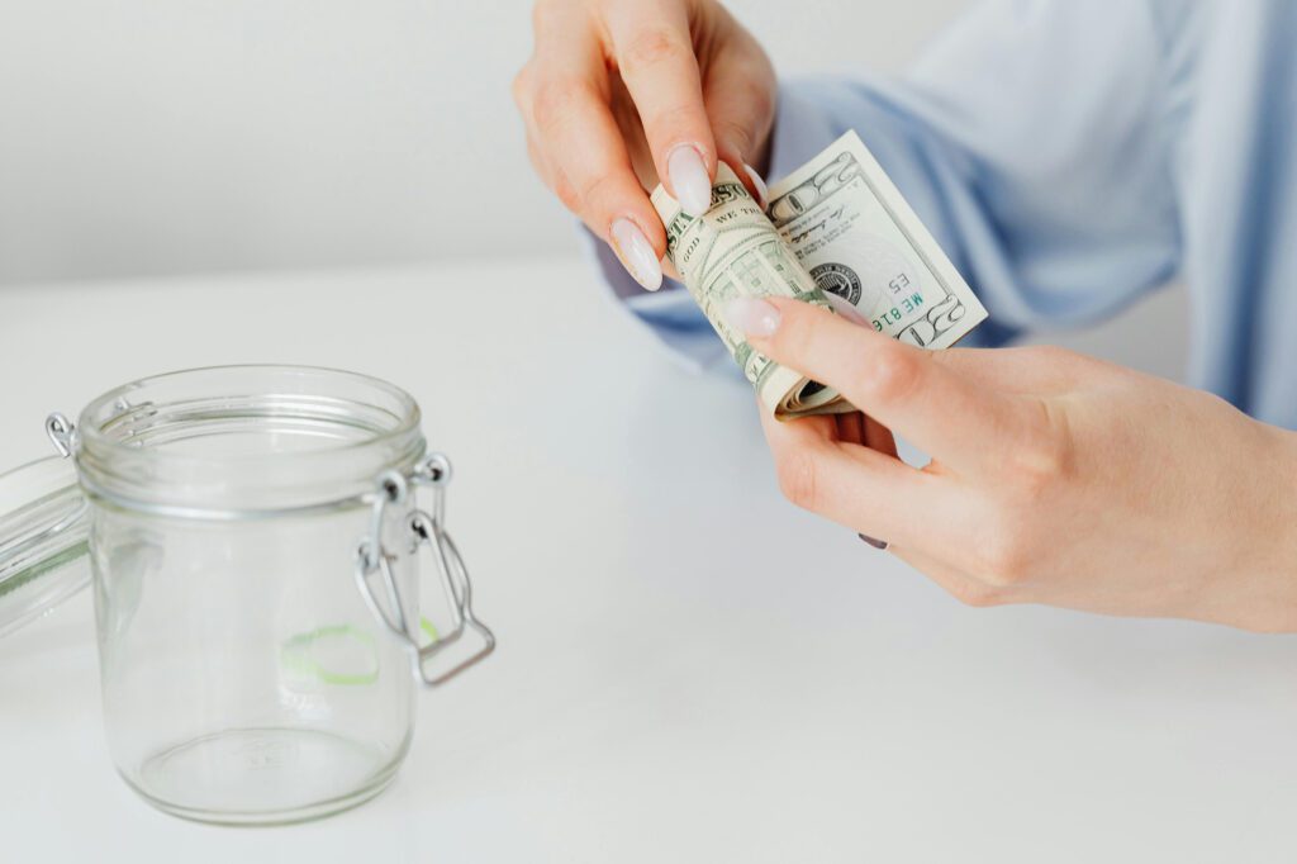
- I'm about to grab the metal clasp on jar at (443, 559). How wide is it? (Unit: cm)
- Somewhere near 3.1 centimeters.
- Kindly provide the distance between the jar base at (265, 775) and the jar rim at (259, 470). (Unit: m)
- It comes to 0.096 meters.
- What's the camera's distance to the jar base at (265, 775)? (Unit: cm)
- 66.2 centimeters or so.
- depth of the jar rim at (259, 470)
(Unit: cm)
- Looks like 62.8 centimeters.
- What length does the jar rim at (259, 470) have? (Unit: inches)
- Roughly 3.8 inches at its longest.
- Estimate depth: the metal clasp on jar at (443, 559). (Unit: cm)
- The depth is 66.7 centimeters.
